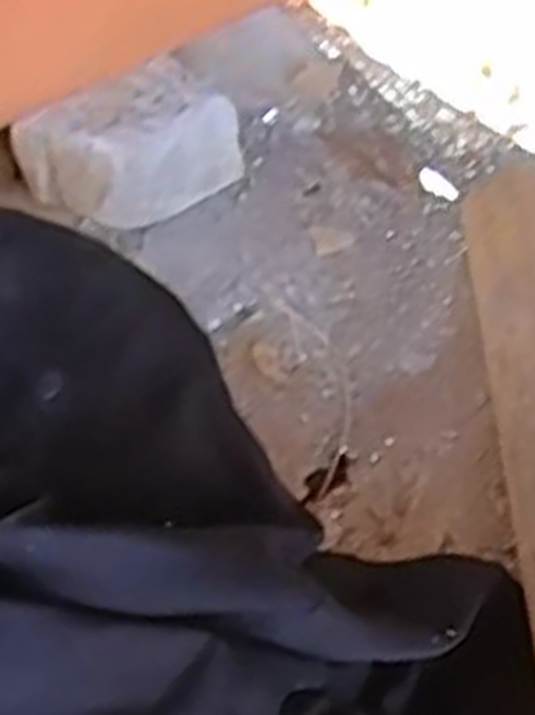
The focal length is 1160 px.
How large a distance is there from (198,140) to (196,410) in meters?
0.284

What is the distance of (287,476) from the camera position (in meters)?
0.745

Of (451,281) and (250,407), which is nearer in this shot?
(250,407)

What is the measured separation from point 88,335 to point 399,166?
0.411 m

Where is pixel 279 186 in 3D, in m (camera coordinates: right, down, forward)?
(0.009, -0.132, 0.905)

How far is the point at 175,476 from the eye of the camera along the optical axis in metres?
0.596

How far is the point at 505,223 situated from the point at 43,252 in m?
0.342

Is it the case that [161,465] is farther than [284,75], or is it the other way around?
[284,75]

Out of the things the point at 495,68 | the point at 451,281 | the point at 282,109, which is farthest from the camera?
the point at 495,68

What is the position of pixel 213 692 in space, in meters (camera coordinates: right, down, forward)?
(-0.023, 0.144, 0.490)

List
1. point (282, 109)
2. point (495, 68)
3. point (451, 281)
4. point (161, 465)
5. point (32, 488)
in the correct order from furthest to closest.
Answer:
point (495, 68)
point (282, 109)
point (451, 281)
point (161, 465)
point (32, 488)

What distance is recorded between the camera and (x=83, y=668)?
475 mm

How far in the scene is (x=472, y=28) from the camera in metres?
1.956

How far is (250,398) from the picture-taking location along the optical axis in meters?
0.780

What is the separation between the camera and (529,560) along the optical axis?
667 mm

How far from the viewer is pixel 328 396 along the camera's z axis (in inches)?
30.91

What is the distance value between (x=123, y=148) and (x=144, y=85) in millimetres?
68

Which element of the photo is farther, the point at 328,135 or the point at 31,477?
the point at 328,135

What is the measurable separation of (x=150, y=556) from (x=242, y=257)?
395 mm

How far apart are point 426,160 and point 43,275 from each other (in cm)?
42.5

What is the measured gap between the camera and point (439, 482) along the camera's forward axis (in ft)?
2.487

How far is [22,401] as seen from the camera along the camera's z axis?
0.557 metres

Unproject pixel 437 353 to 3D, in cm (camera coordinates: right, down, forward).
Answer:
(11.8, -0.2, 81.6)
